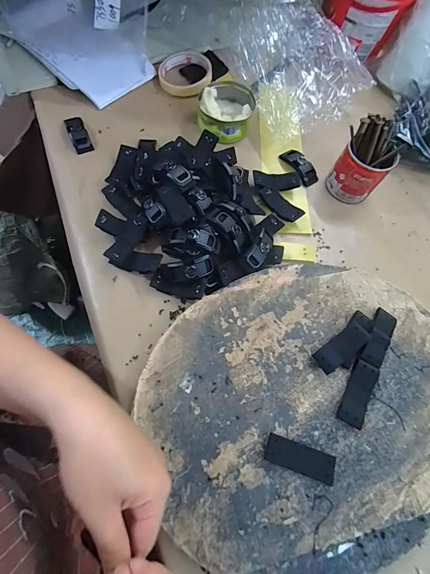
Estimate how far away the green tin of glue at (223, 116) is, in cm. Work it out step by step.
Opposite edges: (226, 81), (226, 144)
Real span ≈ 9.5 cm
Span in the image = 144 − 81 = 63 px
Focal length ≈ 310 px
Depth = focal length × real span / span in the image = 310 × 9.5 / 63 = 46.7 cm
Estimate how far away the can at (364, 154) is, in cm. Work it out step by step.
Opposite edges: (386, 118), (345, 203)
Real span ≈ 12.6 cm
Span in the image = √((386 − 345)² + (203 − 118)²) = 94 px
Depth = focal length × real span / span in the image = 310 × 12.6 / 94 = 41.6 cm
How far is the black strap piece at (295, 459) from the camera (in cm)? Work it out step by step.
Opposite edges: (266, 444), (334, 472)
Real span ≈ 7.1 cm
Span in the image = √((334 − 266)² + (472 − 444)²) = 74 px
Depth = focal length × real span / span in the image = 310 × 7.1 / 74 = 29.7 cm
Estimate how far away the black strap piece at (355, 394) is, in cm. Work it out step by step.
Opposite edges: (369, 364), (348, 424)
Real span ≈ 6.7 cm
Span in the image = √((369 − 348)² + (424 − 364)²) = 64 px
Depth = focal length × real span / span in the image = 310 × 6.7 / 64 = 32.5 cm
